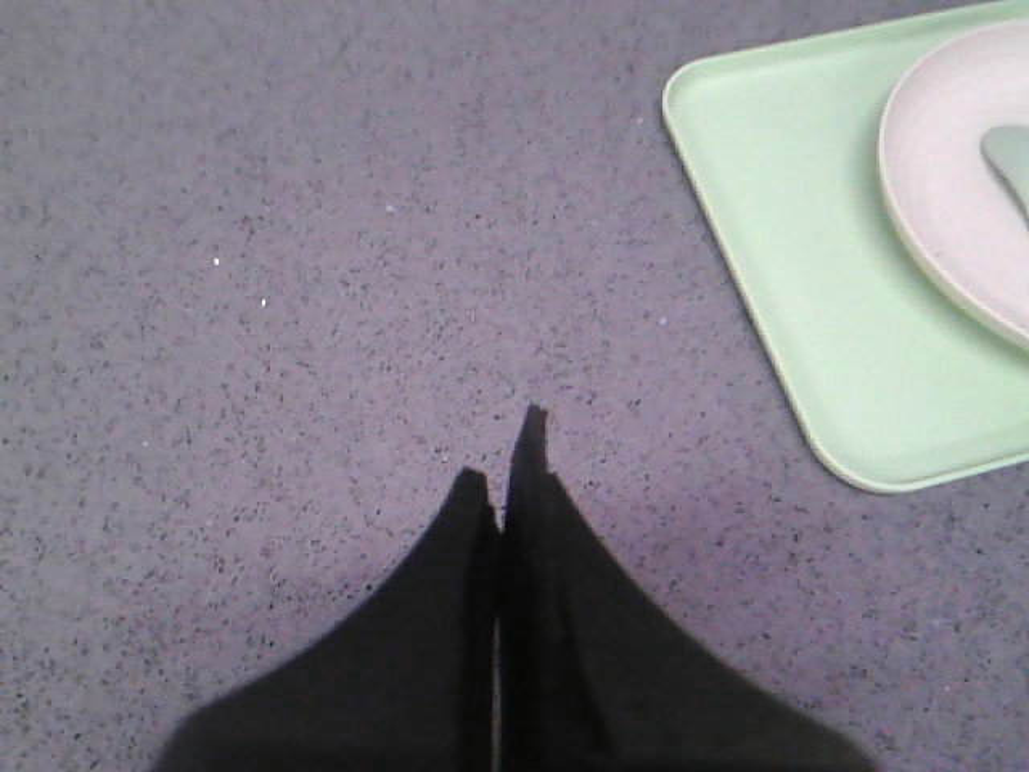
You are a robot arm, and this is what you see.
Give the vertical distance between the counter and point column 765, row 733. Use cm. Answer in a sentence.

Its height is 27.2 cm.

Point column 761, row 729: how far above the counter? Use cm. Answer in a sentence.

It's 27.1 cm up.

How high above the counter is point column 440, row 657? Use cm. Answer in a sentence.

Its height is 26.5 cm.

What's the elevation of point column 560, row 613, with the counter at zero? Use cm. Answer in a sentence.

Its height is 25.6 cm.

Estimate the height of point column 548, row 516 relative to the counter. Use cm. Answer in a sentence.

Its height is 24.1 cm.

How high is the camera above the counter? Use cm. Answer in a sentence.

The camera is at 33.9 cm.

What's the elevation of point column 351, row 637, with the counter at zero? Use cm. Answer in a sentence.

Its height is 26.1 cm.

